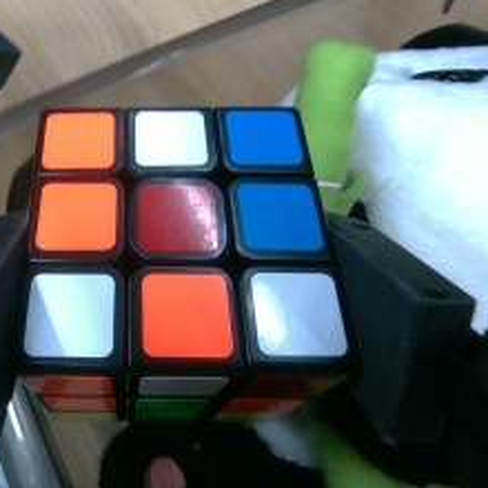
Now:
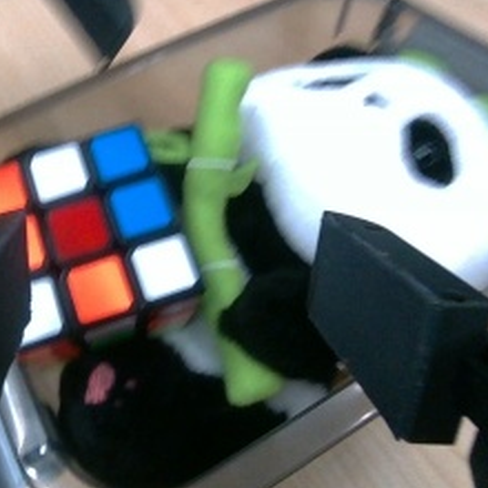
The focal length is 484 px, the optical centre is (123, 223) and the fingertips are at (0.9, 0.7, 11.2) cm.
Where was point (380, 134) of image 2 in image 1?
out of view
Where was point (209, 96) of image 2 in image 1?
[316, 90]
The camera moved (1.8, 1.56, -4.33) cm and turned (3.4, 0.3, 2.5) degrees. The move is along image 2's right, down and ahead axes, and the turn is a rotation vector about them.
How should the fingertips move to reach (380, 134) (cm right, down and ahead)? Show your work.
In image 1: out of view, so can't triangulate
Depth ≈ 17.5 cm
Right of the camera = (x - centre x) · depth / focal length = (380 - 123) · 17.5 / 484 = 9.3 cm
Down from the camera = (y - centre y) · depth / focal length = (134 - 223) · 17.5 / 484 = -3.2 cm
From the fingertips = (right, down, depth) - fingertips = (9.3, -3.2, 17.5) - (0.9, 0.7, 11.2) = (8.4, -3.9, 6.3) cm
Is that point where the fingertips would close? no
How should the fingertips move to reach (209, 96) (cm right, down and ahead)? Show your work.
In image 1: (316, 90)
Lens distortion: small
With the camera's turn undone = (316, 90) rotated by (-3.4, -0.3, -2.5) degrees = (305, 113)
Shift in x = 305 - 209 = 96 px
Pixels from centre = 305 - 123 = 182 px
Depth = (focal length · move right - pixels from centre · move ahead) / shift = (484 · 1.8 - 182 · (-4.33)) / 96 = (871.2 - (-788.06)) / 96 = 1659.26 / 96 = 17.3 cm
Right of the camera = (x - centre x) · depth / focal length = (209 - 123) · 17.3 / 484 = 3.1 cm
Down from the camera = (y - centre y) · depth / focal length = (96 - 223) · 17.3 / 484 = -4.5 cm
From the fingertips = (right, down, depth) - fingertips = (3.1, -4.5, 17.3) - (0.9, 0.7, 11.2) = (2.2, -5.2, 6.1) cm
Is that point where the fingertips would close? no
